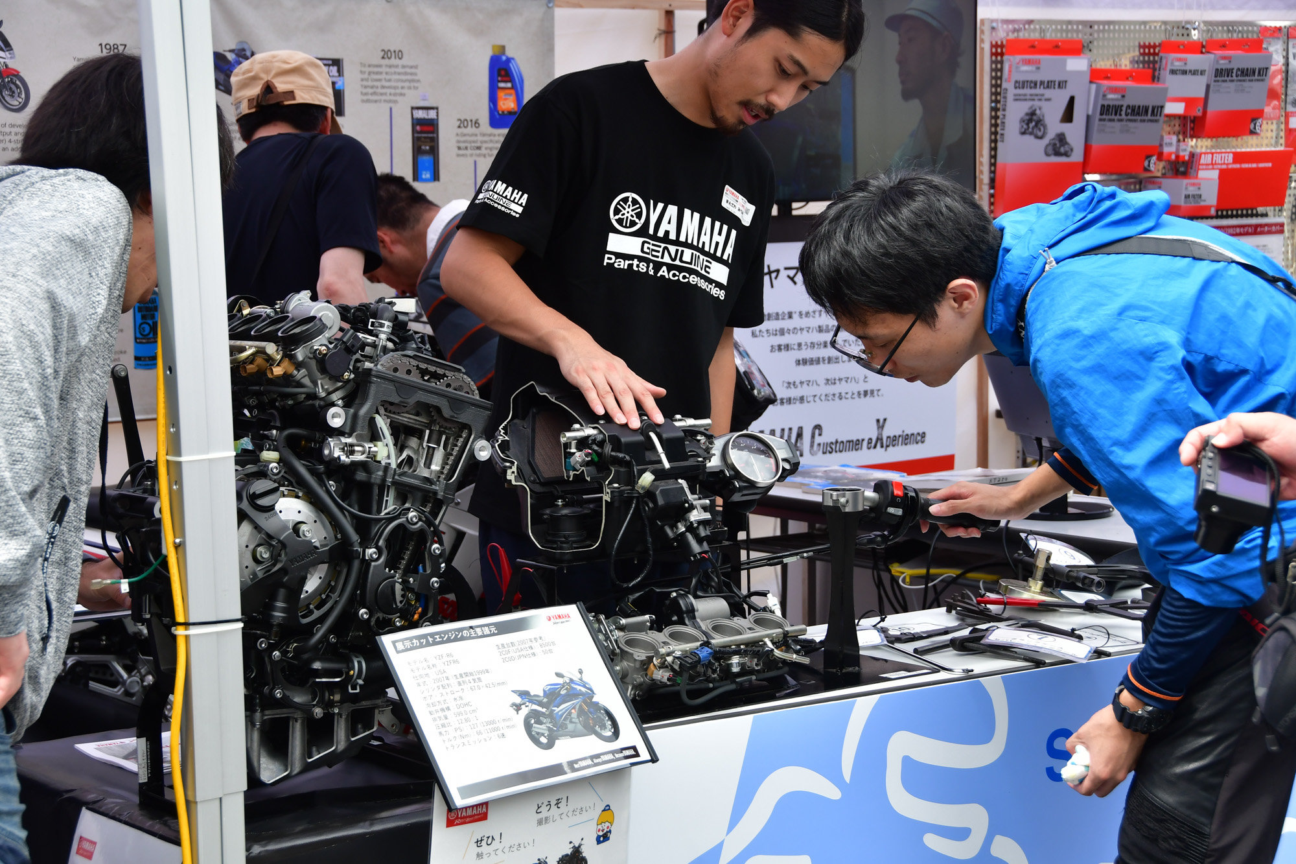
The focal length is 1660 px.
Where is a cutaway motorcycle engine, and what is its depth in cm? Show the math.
Location: (338, 515)
Opposite edges: (315, 764), (358, 305)
Size in pixels = sqrt((358 - 315)**2 + (764 - 305)**2) = 461 px
Real size ~ 60.1 cm
Depth = focal length * real size / size in pixels = 1660 * 60.1 / 461 = 216.4 cm
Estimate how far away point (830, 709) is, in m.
2.36
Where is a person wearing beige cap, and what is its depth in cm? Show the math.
Location: (297, 188)
Opposite edges: (278, 51), (320, 297)
Size in pixels = sqrt((320 - 278)**2 + (297 - 51)**2) = 250 px
Real size ~ 50.8 cm
Depth = focal length * real size / size in pixels = 1660 * 50.8 / 250 = 337.3 cm
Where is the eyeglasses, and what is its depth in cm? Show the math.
Location: (868, 354)
Opposite edges: (832, 349), (898, 349)
Size in pixels = 898 - 832 = 66 px
Real size ~ 9.9 cm
Depth = focal length * real size / size in pixels = 1660 * 9.9 / 66 = 249.0 cm
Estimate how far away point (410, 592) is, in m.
2.19
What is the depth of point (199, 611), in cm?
196.8
